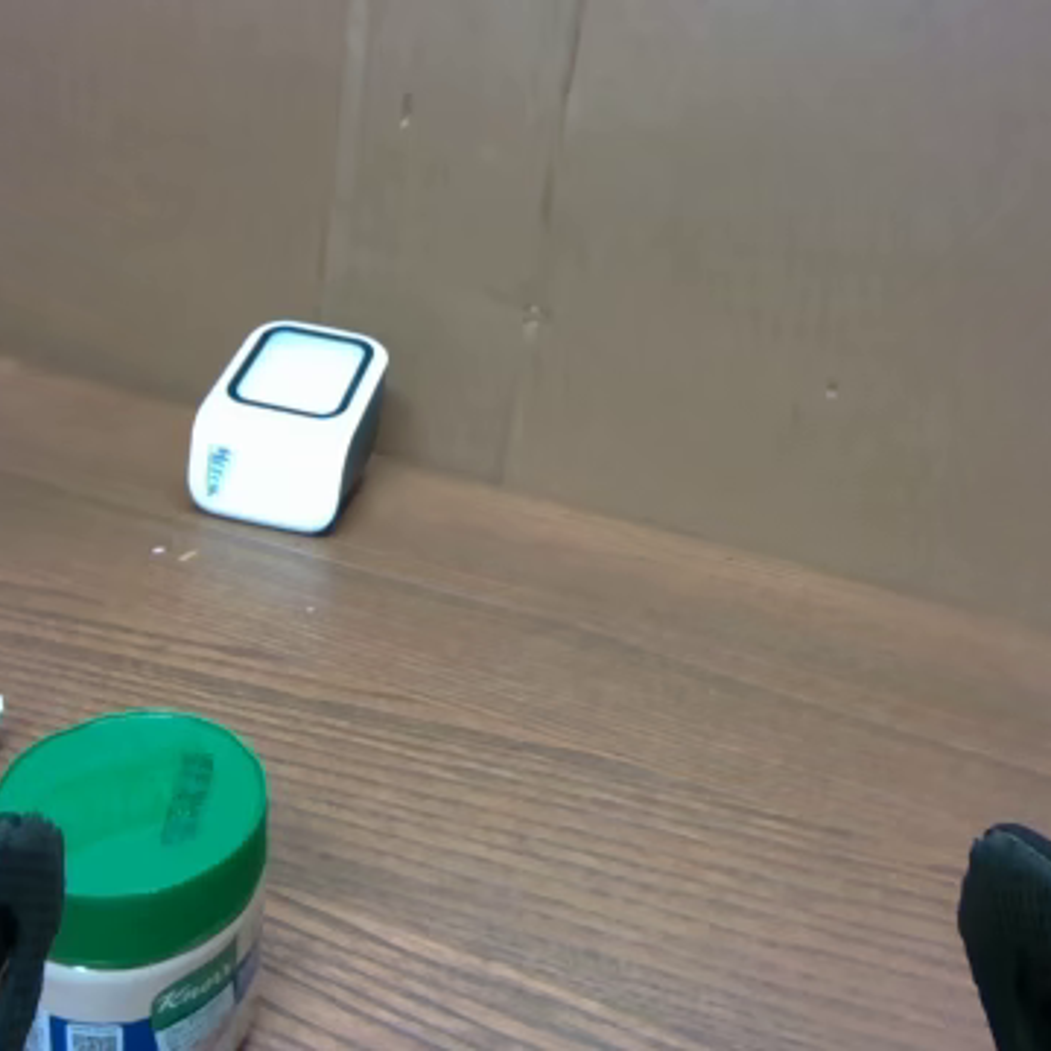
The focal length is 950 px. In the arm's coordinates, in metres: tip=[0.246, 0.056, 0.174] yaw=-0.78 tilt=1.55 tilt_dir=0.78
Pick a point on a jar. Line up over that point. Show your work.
Jar: at (150, 789)
Going straight down, the gripper lands: below the image
Error right in the image: about -0.075 m
Error up in the image: about 0.114 m
Image right, in the arm's axes = (cos(yaw), sin(yaw)) = (cos(-0.78), sin(-0.78)) = (0.711, -0.703)
Image up, in the arm's axes = (-sin(yaw), cos(yaw)) = (0.703, 0.711)
Move = error right * image right + error up * image up = -0.075 * (0.711, -0.703) + 0.114 * (0.703, 0.711) = (0.027, 0.134) m
New position = tip + move = (0.246, 0.056) + (0.027, 0.134) = (0.273, 0.190) m
Length of the move = sqrt(0.027^2 + 0.134^2) = 0.137 m
Lined up already (within 0.02 m)? 0.137 >= 0.02, so no
